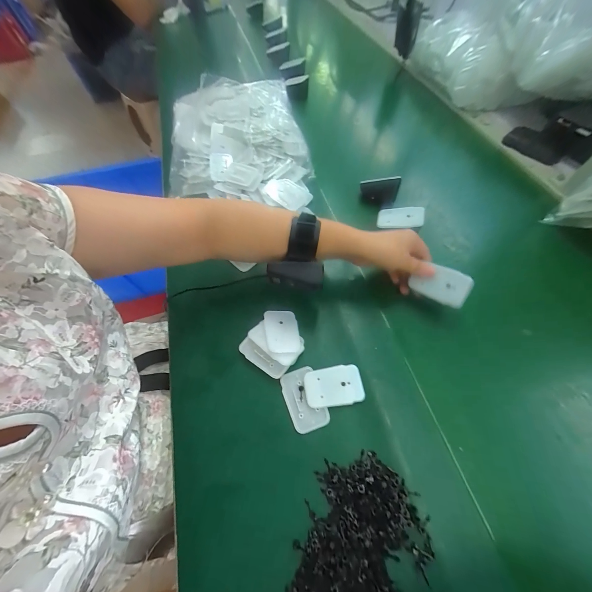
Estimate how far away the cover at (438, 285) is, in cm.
32.9
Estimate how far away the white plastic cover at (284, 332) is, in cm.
33.1
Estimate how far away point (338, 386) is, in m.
0.303
